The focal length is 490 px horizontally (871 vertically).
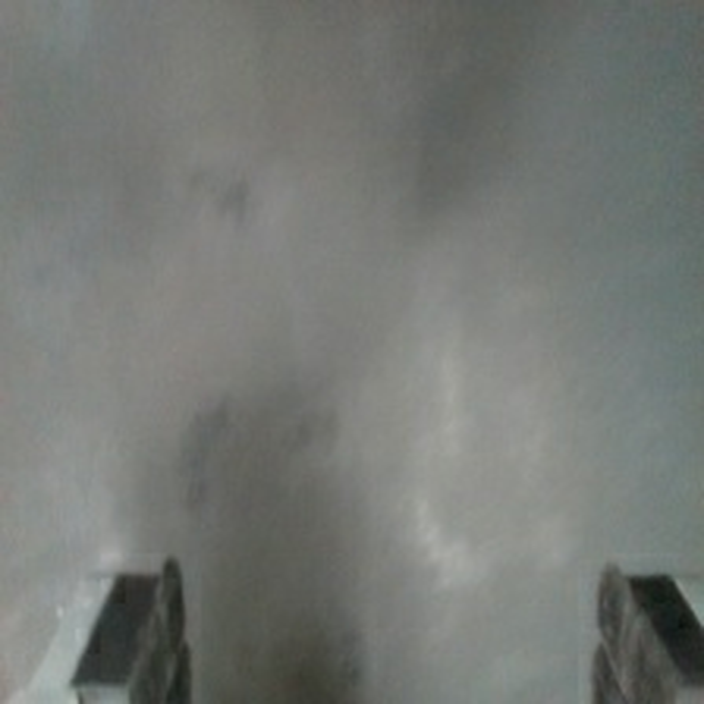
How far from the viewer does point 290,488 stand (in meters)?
0.132

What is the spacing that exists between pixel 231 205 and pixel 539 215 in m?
0.074

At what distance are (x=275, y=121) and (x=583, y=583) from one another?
4.61 inches

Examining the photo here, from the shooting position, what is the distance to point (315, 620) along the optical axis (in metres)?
0.143

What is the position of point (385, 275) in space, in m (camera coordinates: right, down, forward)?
(0.007, -0.010, 0.121)

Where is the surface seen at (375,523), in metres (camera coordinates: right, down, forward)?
(0.005, 0.028, 0.137)

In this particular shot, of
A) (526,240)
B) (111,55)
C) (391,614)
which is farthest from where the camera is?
(391,614)

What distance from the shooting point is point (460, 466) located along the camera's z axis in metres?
0.136

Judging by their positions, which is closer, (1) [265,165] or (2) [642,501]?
(1) [265,165]

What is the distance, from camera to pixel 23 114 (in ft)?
0.339

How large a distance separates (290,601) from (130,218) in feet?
0.234

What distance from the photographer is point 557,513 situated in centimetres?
14.3

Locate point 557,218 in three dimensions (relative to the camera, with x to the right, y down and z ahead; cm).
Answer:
(4.9, -1.8, 12.2)

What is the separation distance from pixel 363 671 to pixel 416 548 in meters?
0.028

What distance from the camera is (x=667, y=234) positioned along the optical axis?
0.415 ft

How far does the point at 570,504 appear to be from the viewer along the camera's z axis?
0.469 ft

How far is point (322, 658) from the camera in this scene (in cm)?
14.6

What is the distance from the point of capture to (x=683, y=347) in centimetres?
13.5

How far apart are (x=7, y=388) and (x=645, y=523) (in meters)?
0.172

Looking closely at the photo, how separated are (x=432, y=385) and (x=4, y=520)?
0.110m

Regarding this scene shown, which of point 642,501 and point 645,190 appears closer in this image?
point 645,190

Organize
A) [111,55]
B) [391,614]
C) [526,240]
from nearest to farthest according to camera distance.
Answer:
[111,55] < [526,240] < [391,614]

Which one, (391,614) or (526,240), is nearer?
(526,240)
